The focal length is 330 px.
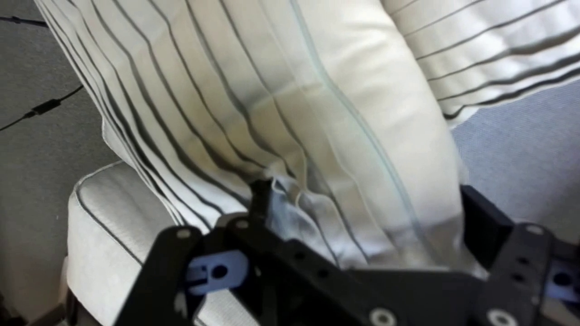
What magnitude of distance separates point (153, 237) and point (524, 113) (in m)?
0.422

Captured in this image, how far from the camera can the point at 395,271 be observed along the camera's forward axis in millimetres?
95

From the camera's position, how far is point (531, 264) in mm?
89

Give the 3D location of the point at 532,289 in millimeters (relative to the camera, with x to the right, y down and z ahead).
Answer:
(57, 30, 79)

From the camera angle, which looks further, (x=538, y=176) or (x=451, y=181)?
(x=538, y=176)

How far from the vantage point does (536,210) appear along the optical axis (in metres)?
0.279

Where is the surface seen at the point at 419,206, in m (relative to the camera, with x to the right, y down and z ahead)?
(0.054, 0.019, 0.141)

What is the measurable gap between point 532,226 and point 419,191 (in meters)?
0.040

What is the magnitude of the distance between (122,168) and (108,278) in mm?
157

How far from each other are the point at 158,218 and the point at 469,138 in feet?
1.276

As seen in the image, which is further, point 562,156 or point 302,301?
point 562,156

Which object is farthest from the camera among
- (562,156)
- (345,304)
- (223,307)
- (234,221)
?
(223,307)

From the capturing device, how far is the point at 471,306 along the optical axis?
8.1cm

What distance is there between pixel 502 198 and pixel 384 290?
0.833 ft

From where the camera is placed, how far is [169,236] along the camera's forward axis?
0.107 metres

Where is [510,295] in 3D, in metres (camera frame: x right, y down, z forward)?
(0.049, 0.030, 0.075)

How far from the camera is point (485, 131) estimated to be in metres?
0.272

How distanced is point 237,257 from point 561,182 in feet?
0.915

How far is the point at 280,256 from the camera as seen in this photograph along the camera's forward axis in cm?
9.1

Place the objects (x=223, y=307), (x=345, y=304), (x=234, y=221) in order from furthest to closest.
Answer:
(x=223, y=307), (x=234, y=221), (x=345, y=304)

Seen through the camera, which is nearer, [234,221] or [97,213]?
[234,221]

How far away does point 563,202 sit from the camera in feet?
0.882

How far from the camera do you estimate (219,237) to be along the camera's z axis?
4.56 inches
